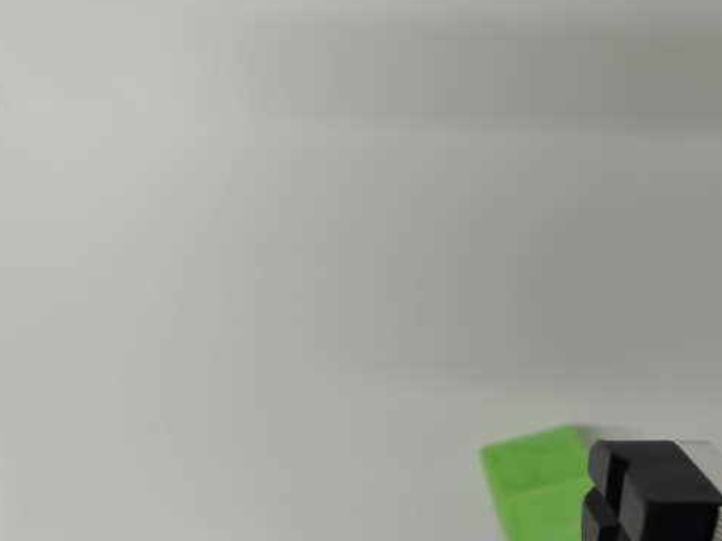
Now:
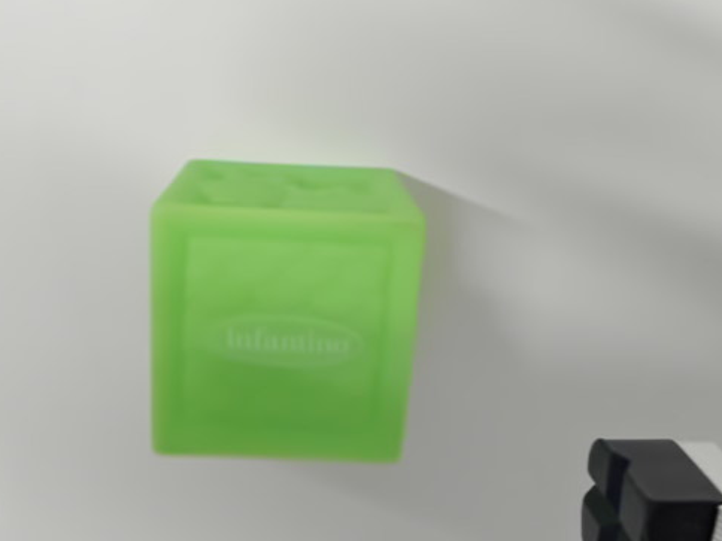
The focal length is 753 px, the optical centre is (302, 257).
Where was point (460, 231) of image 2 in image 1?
[604, 436]
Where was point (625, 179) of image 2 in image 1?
[669, 394]
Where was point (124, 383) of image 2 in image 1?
out of view
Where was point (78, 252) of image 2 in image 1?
[443, 494]
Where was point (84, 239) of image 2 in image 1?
[444, 488]
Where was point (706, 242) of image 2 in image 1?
[716, 406]
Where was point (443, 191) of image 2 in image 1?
[591, 423]
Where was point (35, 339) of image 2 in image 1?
[434, 534]
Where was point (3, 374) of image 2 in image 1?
out of view
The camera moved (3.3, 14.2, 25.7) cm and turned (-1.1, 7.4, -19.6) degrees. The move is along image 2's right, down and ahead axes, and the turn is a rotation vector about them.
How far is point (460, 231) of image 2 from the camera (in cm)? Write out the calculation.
In image 1: (604, 436)
Lens distortion: small
With the camera's turn undone = (604, 436) rotated by (1.1, -7.4, 19.6) degrees = (426, 486)
Disparity in y = 486 - 231 = 255 px
Pixels from centre = 486 - 257 = 229 px
Depth = (focal length * move down - pixels from centre * move ahead) / disparity = (753 * 14.2 - 229 * 25.7) / 255 = (10692.6 - 5885.3) / 255 = 4807.3 / 255 = 18.9 cm
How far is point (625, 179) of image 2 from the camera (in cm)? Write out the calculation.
In image 1: (669, 394)
Lens distortion: small
With the camera's turn undone = (669, 394) rotated by (1.1, -7.4, 19.6) degrees = (496, 466)
Disparity in y = 466 - 179 = 287 px
Pixels from centre = 466 - 257 = 209 px
Depth = (focal length * move down - pixels from centre * move ahead) / disparity = (753 * 14.2 - 209 * 25.7) / 287 = (10692.6 - 5371.3) / 287 = 5321.3 / 287 = 18.5 cm
